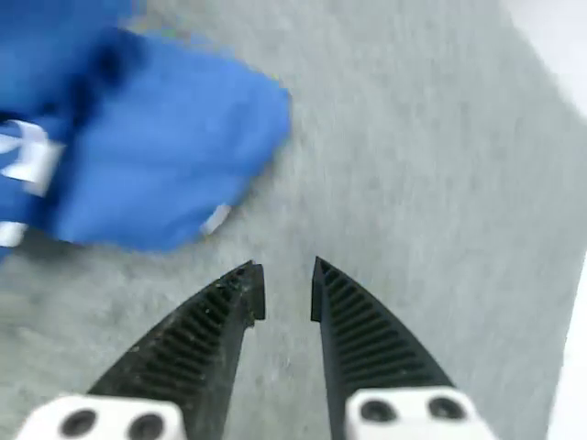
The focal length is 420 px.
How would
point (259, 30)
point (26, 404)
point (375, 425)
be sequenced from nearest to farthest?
1. point (375, 425)
2. point (26, 404)
3. point (259, 30)

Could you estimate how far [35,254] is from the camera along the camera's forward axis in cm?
20.5

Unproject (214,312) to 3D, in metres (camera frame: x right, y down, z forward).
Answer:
(-0.019, 0.025, 0.108)

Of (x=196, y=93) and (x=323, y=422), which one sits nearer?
(x=196, y=93)

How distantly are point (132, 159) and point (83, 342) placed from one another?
97mm

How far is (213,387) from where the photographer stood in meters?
0.089

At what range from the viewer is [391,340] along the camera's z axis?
96 millimetres

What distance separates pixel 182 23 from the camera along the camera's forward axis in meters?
0.243

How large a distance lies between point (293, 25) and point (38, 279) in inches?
8.47

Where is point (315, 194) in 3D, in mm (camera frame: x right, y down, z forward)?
(19, -14, 285)

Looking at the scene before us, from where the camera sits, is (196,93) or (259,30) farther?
(259,30)

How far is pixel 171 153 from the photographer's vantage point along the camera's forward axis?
0.681ft

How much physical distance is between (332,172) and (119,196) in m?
0.147

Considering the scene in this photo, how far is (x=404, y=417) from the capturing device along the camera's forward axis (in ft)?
0.243

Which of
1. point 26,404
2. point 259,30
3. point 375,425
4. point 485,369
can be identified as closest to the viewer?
point 375,425

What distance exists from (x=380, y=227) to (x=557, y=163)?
0.789 ft

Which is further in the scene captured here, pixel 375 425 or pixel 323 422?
pixel 323 422

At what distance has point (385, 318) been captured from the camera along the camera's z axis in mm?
104

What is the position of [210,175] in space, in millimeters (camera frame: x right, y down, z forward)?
(-41, -21, 223)

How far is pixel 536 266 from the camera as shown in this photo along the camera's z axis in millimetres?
405

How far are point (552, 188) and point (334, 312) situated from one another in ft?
1.326

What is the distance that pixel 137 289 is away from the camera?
226 millimetres

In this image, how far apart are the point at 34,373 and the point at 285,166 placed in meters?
0.178
